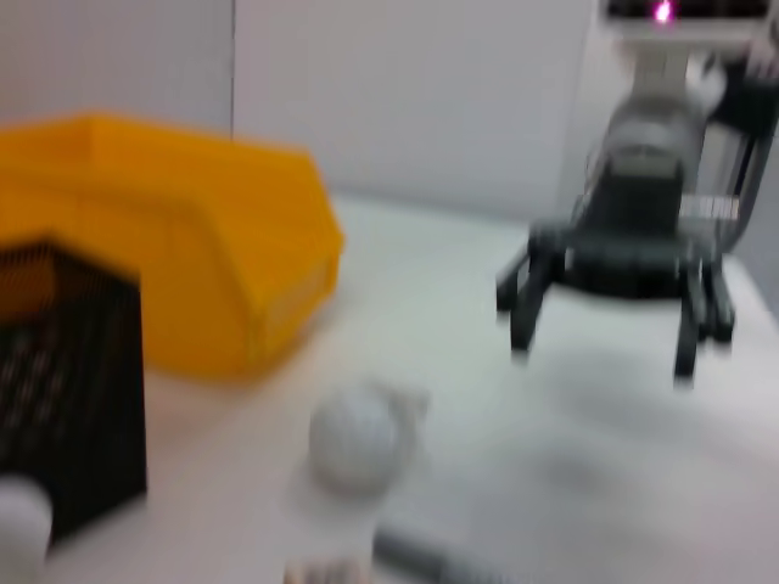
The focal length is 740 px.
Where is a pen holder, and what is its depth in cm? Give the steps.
Position in the image: (66, 377)
Opposite edges: (73, 256), (73, 532)
Span in pixels = 532 - 256 = 276 px
Actual span ≈ 12.4 cm
Distance from the camera = focal length * actual span / span in pixels = 740 * 12.4 / 276 = 33.2 cm
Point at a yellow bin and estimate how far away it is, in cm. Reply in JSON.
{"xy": [171, 257], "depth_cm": 43.1}
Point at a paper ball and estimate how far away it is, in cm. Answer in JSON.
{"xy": [357, 437], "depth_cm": 35.5}
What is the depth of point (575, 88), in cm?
83.7
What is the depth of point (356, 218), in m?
0.81
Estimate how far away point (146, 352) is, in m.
0.47
